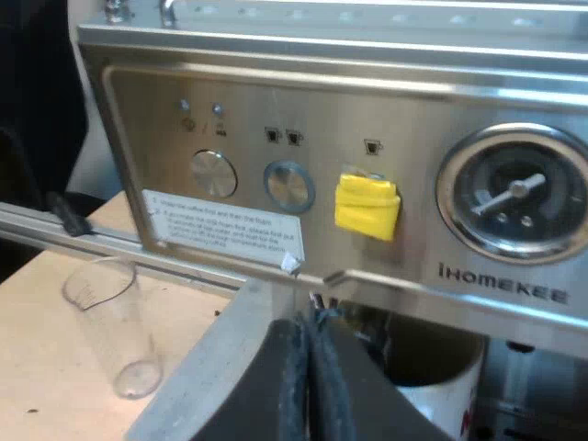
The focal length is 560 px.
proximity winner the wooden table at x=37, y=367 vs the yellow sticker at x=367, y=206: The yellow sticker.
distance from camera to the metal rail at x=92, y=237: 65.4 cm.
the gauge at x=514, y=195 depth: 16.7 cm.
